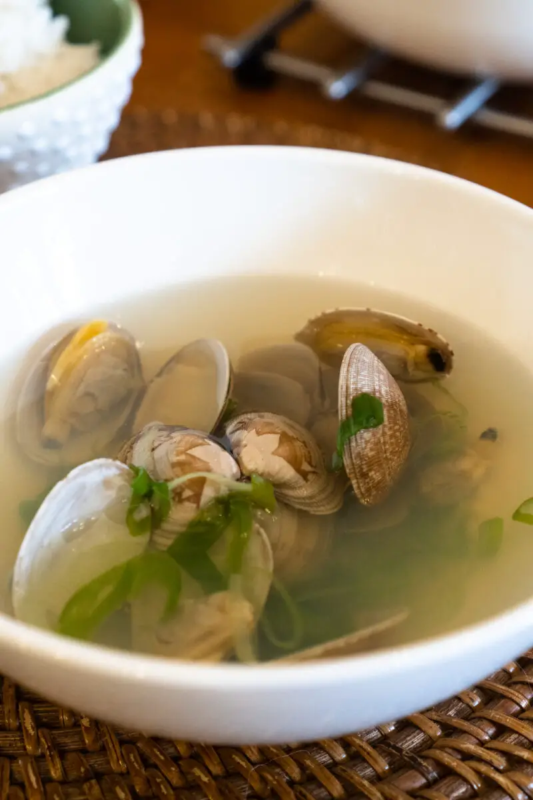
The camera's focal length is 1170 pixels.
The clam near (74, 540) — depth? In camera coordinates, the clam near (74, 540) has a depth of 27.0 cm.
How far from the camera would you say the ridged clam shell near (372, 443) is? The camera sees the ridged clam shell near (372, 443) at a depth of 28.8 cm.
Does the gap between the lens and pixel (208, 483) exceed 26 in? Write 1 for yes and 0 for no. 0
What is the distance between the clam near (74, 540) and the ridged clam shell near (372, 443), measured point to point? The estimated distance from the ridged clam shell near (372, 443) to the clam near (74, 540) is 7.6 cm.
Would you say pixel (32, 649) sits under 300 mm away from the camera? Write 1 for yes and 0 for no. 1
